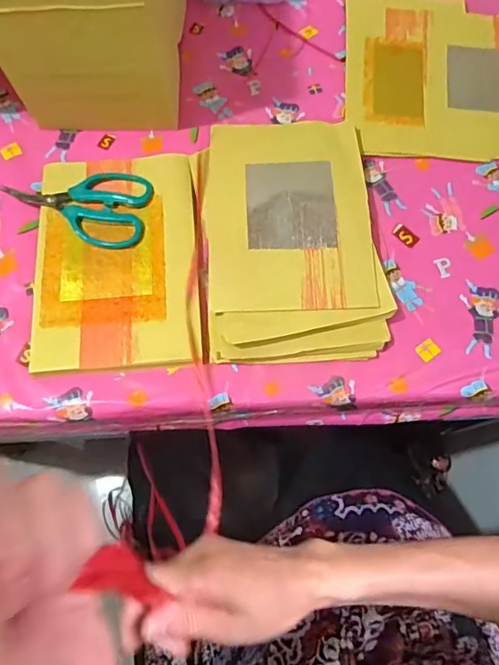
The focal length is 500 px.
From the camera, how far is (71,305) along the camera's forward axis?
0.491 metres

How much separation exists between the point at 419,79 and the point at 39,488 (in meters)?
0.619

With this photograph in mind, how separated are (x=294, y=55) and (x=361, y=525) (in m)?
0.571

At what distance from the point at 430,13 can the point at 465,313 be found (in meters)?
0.411

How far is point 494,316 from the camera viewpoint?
50.1cm

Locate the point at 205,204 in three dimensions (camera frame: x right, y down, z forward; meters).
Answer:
(-0.045, -0.132, 0.509)

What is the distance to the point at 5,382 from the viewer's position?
0.477m

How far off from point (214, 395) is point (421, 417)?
21.9 centimetres

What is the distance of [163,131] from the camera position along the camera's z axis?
57.5cm

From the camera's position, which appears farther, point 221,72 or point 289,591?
point 221,72

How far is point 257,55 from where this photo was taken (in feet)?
1.980

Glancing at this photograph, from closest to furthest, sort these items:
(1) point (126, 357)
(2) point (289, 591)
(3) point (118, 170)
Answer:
1. (2) point (289, 591)
2. (1) point (126, 357)
3. (3) point (118, 170)

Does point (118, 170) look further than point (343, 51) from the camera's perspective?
No

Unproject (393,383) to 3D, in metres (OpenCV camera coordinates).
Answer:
(0.138, 0.049, 0.480)

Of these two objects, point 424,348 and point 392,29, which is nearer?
point 424,348

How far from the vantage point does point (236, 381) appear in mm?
482

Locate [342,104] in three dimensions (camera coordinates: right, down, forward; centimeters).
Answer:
(11.2, -27.4, 58.4)

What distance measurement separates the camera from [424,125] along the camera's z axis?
1.871 feet

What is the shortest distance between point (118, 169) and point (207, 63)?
7.43 inches

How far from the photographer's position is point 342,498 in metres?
0.602

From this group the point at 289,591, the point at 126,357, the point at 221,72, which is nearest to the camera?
the point at 289,591

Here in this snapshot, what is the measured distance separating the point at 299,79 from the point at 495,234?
297mm

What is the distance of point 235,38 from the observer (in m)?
0.614
